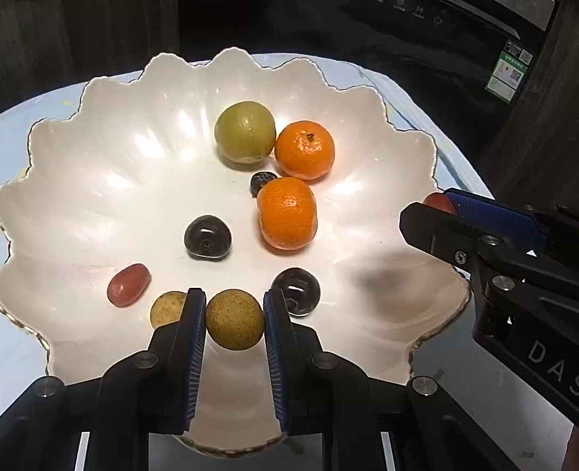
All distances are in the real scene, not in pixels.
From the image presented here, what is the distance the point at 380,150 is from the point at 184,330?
20.7 cm

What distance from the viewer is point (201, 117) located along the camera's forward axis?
258 mm

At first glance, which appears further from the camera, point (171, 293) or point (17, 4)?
point (17, 4)

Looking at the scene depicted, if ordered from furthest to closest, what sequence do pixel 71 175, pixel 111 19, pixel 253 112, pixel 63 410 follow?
pixel 111 19
pixel 253 112
pixel 71 175
pixel 63 410

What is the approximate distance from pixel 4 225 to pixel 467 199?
240 millimetres

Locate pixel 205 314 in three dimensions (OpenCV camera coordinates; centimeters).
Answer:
(-3.0, 2.9, 11.3)

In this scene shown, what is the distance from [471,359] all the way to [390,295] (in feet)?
0.297

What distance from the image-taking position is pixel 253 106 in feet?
0.756

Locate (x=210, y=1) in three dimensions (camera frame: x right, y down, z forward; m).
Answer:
(-0.122, -0.409, 0.459)

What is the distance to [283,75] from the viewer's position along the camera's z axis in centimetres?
26.0

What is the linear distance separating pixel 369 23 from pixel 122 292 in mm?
459

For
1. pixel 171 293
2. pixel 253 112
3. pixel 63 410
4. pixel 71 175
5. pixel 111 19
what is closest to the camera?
pixel 63 410

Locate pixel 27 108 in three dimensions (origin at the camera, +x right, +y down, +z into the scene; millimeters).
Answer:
(-297, -147, 269)

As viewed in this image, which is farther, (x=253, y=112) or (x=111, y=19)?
(x=111, y=19)

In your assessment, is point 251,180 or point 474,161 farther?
point 474,161

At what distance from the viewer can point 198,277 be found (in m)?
0.198

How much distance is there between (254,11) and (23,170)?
43.2 centimetres

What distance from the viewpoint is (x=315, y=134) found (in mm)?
236

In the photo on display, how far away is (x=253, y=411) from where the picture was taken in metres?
0.129

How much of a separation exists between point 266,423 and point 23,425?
0.296ft

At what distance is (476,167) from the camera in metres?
0.468

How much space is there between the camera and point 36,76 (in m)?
0.346

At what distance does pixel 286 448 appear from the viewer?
0.155 m
